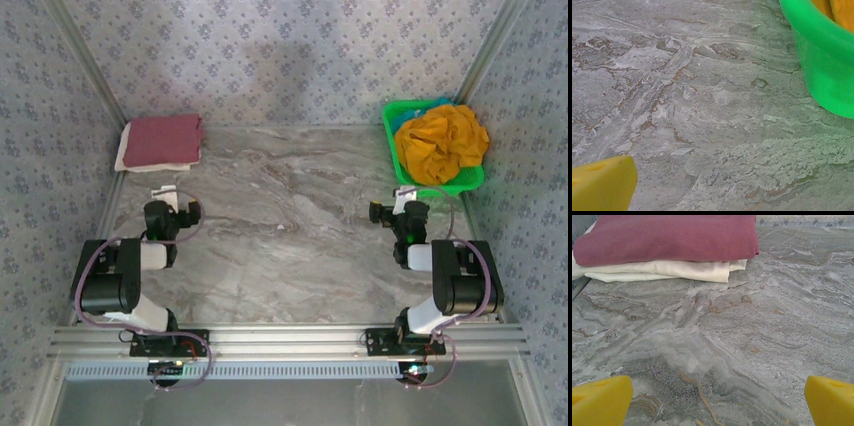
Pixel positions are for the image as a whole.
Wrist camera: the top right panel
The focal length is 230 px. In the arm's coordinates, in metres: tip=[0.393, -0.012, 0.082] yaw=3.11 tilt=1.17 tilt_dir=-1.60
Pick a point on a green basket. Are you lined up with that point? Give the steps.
Green basket: pixel (849, 80)
Spot straight below the gripper: (747, 204)
Error right in the picture ≈ 0.058 m
Error up in the picture ≈ 0.048 m
Picture right, in the arm's axes = (cos(yaw), sin(yaw)) = (cos(3.11), sin(3.11)) = (-1.000, 0.032)
Picture up, in the arm's axes = (-sin(yaw), cos(yaw)) = (-0.032, -1.000)
Move = error right × picture right + error up × picture up = 0.058 × (-1.000, 0.032) + 0.048 × (-0.032, -1.000) = (-0.060, -0.046) m
Target = tip + move = (0.393, -0.012) + (-0.060, -0.046) = (0.333, -0.058) m
Length of the move = √((-0.060)² + (-0.046)²) = 0.076 m
Lined up (within 0.02 m)? 0.076 ≥ 0.02, so no
